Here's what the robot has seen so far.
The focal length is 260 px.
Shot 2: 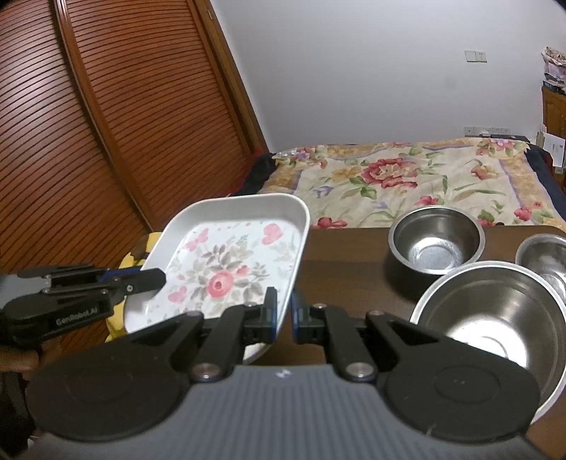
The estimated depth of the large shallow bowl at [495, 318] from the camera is 195 mm.
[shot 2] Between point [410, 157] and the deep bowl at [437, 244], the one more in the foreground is the deep bowl at [437, 244].
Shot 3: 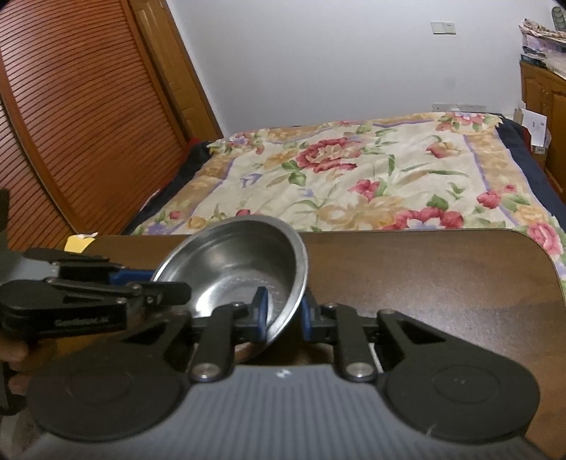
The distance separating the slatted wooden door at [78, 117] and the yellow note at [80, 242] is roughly 474 mm.
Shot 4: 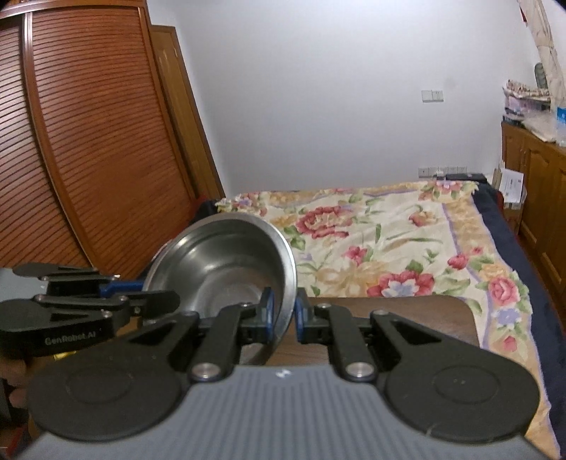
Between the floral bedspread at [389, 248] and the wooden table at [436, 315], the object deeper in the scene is the floral bedspread.
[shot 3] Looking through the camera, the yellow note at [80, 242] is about 606 mm away.
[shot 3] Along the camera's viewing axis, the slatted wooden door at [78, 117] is 657 mm out.
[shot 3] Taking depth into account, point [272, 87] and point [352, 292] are 1934 mm apart.
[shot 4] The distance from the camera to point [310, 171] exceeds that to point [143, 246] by 1024 mm.
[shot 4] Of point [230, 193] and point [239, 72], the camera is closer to point [239, 72].
